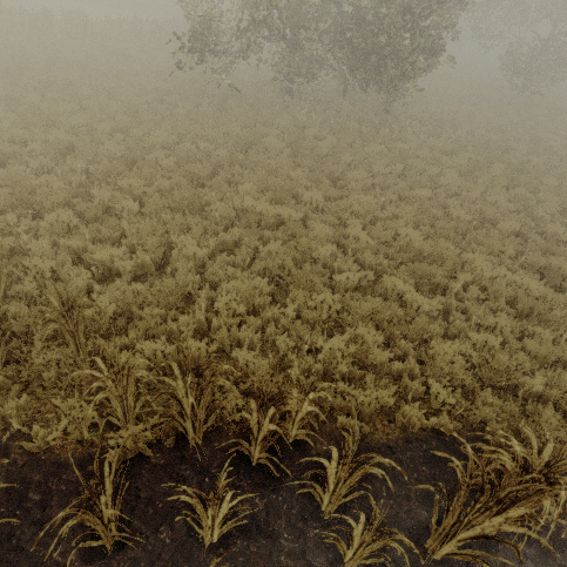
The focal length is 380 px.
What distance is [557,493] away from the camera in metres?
3.51

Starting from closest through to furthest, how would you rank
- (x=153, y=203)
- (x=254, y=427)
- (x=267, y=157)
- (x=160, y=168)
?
(x=254, y=427)
(x=153, y=203)
(x=160, y=168)
(x=267, y=157)

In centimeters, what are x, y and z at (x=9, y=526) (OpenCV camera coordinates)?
(-278, 246, 403)

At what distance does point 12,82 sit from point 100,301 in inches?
600

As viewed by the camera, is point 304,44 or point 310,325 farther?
point 304,44

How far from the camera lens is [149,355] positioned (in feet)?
17.9

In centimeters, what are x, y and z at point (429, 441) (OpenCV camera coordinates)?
(202, 218, 530)

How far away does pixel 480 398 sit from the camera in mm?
5579

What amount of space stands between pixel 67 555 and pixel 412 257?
770 cm

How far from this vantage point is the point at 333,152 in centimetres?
1399

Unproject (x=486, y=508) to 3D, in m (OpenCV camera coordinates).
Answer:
(1.80, 1.99, 3.41)

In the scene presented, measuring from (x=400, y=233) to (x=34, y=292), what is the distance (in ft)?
24.2

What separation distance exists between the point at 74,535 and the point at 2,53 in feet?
76.3

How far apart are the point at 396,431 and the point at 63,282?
20.0 feet

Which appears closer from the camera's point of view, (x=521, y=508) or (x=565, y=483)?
(x=521, y=508)

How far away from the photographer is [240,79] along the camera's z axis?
21089 millimetres

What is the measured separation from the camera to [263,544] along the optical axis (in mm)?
4168

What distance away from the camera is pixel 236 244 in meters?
8.36

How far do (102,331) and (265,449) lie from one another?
3066 millimetres

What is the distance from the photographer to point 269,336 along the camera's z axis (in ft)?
20.8

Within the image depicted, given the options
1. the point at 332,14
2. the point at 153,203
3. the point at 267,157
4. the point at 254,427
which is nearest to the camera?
the point at 254,427

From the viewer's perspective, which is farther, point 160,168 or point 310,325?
point 160,168

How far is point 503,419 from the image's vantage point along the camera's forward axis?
225 inches
